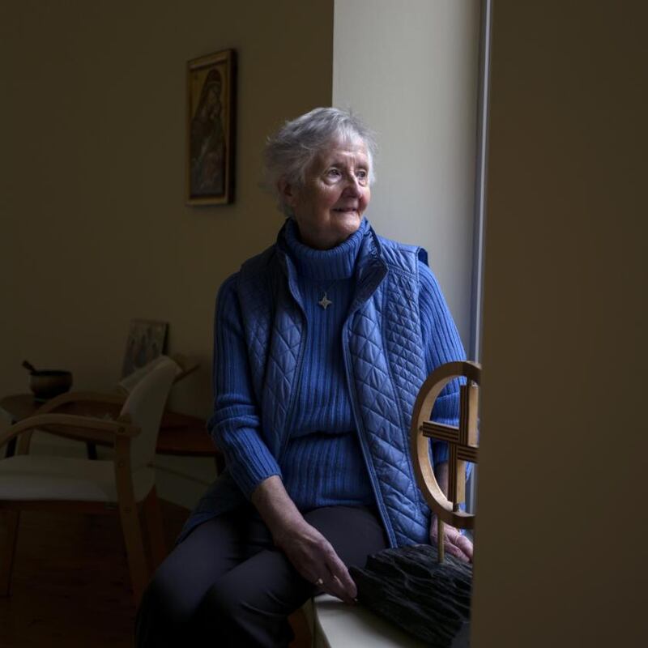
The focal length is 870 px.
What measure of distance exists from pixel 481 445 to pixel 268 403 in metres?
1.17

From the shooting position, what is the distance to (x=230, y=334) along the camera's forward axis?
6.75 feet

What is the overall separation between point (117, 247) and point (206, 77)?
3.49ft

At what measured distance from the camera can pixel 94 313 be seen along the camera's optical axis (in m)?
4.39

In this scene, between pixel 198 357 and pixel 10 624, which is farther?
pixel 198 357

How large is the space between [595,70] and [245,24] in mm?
2801

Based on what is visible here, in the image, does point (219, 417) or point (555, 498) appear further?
point (219, 417)

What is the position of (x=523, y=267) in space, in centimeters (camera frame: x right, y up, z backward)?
(17, 5, -76)

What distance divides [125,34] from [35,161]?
1.01m

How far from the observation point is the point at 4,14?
481cm

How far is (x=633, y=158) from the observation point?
26.1 inches

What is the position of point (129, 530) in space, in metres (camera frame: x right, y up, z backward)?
(-0.61, -0.64, -2.71)

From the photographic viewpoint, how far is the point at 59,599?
9.71 feet

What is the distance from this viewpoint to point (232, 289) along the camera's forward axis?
2.12 m

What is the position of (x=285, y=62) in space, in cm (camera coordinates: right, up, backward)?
(-13, 90, -300)

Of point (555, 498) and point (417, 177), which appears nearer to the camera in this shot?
point (555, 498)

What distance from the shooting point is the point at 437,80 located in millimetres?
2645

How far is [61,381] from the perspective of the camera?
151 inches

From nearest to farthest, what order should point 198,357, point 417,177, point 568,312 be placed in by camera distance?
point 568,312 → point 417,177 → point 198,357

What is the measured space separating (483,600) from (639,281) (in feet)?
1.14

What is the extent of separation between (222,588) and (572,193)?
47.7 inches

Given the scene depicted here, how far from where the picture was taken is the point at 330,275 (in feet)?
6.66

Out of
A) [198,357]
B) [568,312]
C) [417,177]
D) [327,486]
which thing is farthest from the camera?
[198,357]
